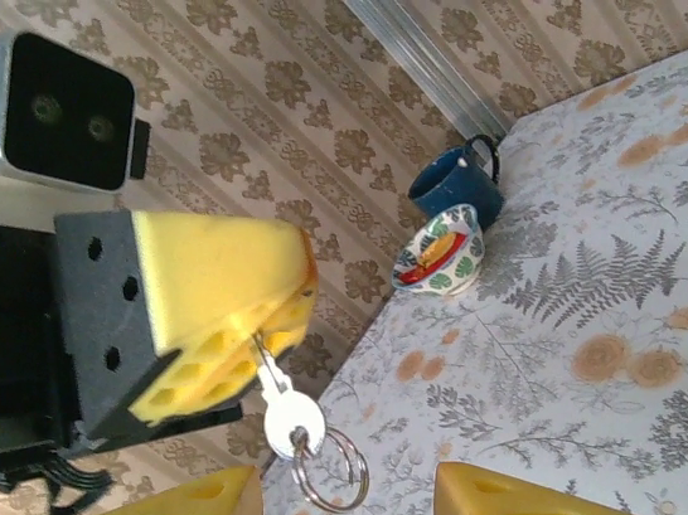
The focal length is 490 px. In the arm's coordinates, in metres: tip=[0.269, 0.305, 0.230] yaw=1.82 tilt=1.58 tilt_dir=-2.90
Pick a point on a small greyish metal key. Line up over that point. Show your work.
Small greyish metal key: pixel (287, 421)
Going straight down, the gripper lands: below the picture
Offset right in the picture ~ -0.012 m
Offset up in the picture ~ 0.026 m
Picture right, in the arm's axes = (cos(yaw), sin(yaw)) = (cos(1.82), sin(1.82)) = (-0.247, 0.969)
Picture up, in the arm's axes = (-sin(yaw), cos(yaw)) = (-0.969, -0.247)
Move = offset right * picture right + offset up * picture up = -0.012 * (-0.247, 0.969) + 0.026 * (-0.969, -0.247) = (-0.022, -0.018) m
Goal = tip + move = (0.269, 0.305) + (-0.022, -0.018) = (0.247, 0.287) m
Distance to move = sqrt((-0.022)**2 + (-0.018)**2) = 0.028 m
Lined up already (within 0.02 m)? 0.028 >= 0.02, so no
